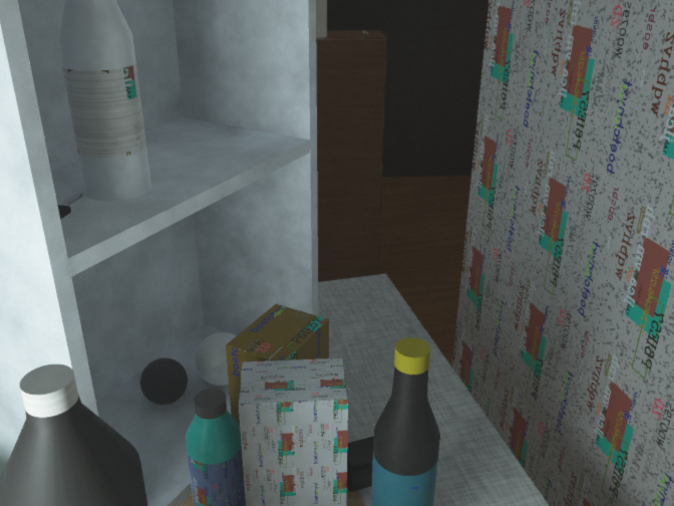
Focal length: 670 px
the ball at [163, 381] distance from the box at [294, 432]: 246 millimetres
line length the spot at pixel [276, 288] to the spot at pixel [334, 347]: 140 millimetres
the box at [294, 432] camera depth: 621 millimetres
the spot at pixel [334, 347] z distance from camera: 971 millimetres
the spot at pixel [517, 50] distance from the bottle at [406, 434]: 616 millimetres
closest between the bottle at [406, 434] and the ball at [163, 381]: The bottle
